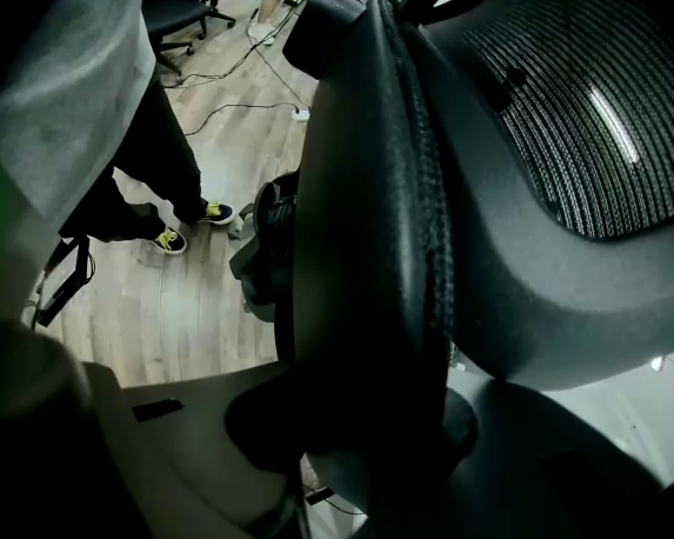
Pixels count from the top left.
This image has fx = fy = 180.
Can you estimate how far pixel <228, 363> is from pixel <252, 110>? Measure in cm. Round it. 162 centimetres.
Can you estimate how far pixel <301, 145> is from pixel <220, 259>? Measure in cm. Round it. 100 centimetres.
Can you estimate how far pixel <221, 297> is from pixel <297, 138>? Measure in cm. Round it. 121 centimetres.
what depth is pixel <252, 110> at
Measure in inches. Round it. 37 inches.
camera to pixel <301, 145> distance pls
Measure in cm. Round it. 117 centimetres.
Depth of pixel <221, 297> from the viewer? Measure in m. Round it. 0.84 metres.
